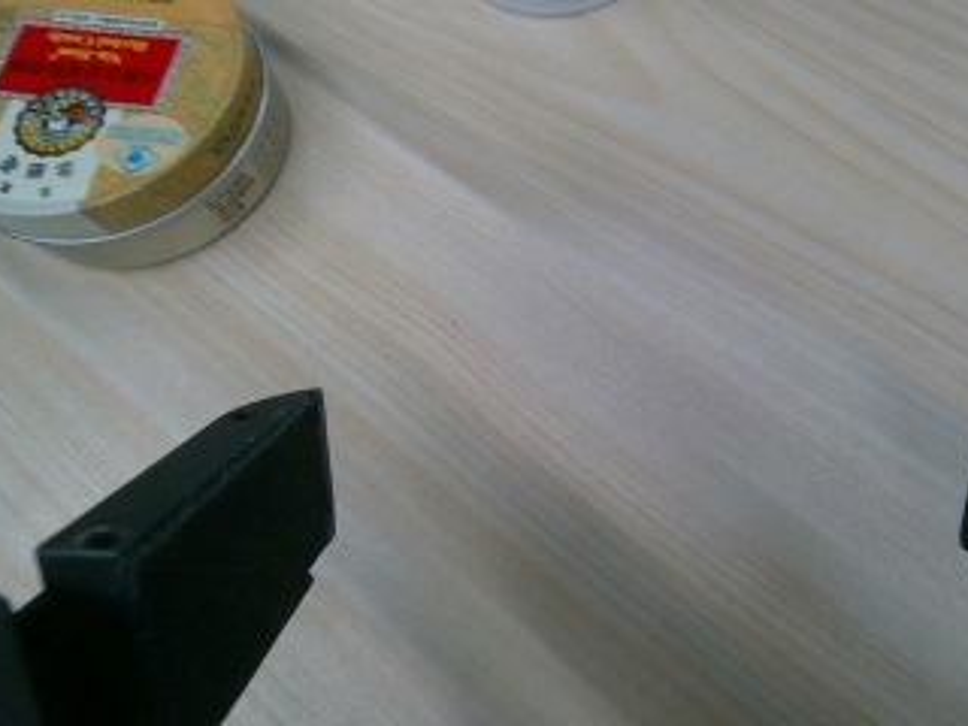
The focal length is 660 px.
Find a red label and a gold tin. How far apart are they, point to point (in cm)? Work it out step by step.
Red label: pixel (116, 65), depth ≈ 14.0 cm
Gold tin: pixel (116, 128), depth ≈ 13.5 cm
Difference across the image ≈ 1.6 cm
Depth difference = 14.0 − 13.5 = 0.5 cm
Distance = √(difference across the image² + depth difference²) = √(1.6² + 0.5²) = 1.7 cm
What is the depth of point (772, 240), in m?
0.15
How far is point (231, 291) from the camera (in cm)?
14.8
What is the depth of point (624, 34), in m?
0.17
